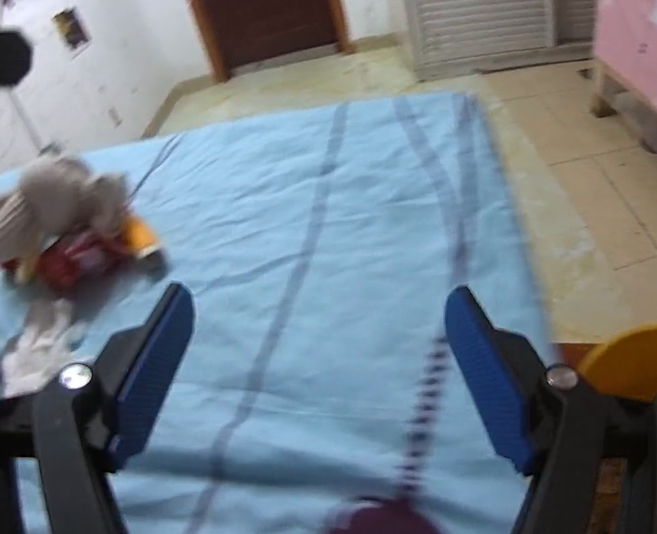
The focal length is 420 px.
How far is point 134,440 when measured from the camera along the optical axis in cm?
7.6

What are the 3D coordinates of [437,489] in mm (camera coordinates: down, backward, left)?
(83, -137, -40)

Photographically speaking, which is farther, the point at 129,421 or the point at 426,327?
the point at 426,327

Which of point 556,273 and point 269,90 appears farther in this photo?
point 269,90

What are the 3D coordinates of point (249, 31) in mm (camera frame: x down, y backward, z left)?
(-1437, -2290, 495)

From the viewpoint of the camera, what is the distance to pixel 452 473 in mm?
140

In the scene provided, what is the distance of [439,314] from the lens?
0.624 feet

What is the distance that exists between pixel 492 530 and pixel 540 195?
1.324m

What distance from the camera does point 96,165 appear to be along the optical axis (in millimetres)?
376

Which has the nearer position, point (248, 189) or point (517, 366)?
point (517, 366)

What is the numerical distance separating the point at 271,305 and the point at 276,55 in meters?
2.593

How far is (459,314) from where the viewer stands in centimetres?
11.0

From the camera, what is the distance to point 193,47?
2308 millimetres

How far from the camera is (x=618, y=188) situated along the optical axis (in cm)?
116.0

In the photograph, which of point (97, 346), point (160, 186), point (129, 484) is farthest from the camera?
point (160, 186)

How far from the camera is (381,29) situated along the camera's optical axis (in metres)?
2.271

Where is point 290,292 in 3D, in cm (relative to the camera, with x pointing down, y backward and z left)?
(1.3, -21.8, 1.9)

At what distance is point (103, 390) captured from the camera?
0.246 ft

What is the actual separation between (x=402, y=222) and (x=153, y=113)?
2.395 m

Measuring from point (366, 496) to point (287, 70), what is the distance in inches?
102.12

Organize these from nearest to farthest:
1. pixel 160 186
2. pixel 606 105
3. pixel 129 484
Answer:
pixel 129 484 → pixel 160 186 → pixel 606 105

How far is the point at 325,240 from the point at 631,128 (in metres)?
1.708

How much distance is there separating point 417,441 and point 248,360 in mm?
86
